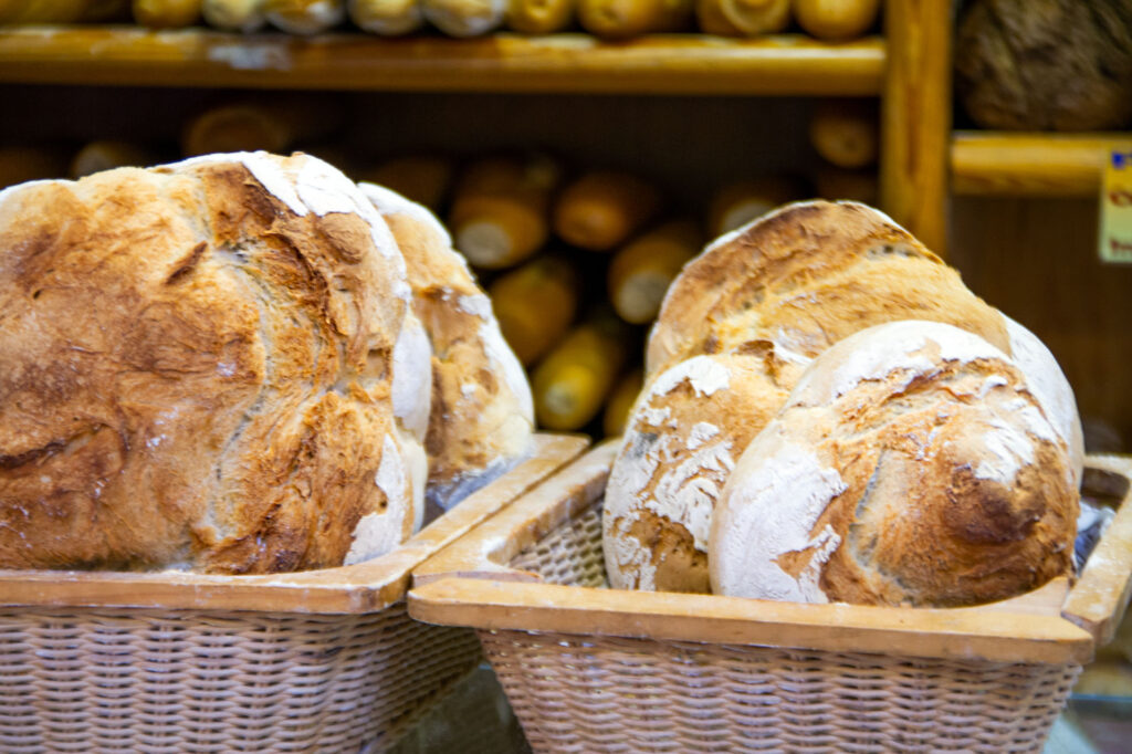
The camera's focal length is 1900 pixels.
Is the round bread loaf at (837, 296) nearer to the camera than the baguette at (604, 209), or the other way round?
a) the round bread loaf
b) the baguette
a)
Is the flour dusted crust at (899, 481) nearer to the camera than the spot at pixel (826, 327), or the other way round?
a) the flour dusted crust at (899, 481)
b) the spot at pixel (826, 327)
a)
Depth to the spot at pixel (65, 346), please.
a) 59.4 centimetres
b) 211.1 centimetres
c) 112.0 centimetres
c)
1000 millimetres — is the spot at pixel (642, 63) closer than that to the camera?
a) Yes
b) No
b)
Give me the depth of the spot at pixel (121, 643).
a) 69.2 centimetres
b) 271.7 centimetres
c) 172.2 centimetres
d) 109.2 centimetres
d)
